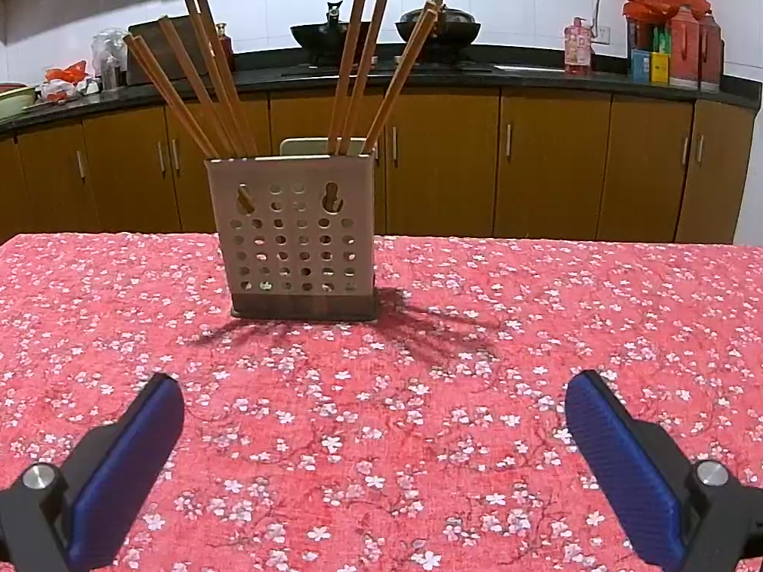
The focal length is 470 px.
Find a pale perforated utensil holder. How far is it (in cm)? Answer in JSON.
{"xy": [291, 218], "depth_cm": 36.1}
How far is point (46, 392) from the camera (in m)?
0.289
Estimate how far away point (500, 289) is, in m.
0.443
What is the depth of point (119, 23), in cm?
181.5
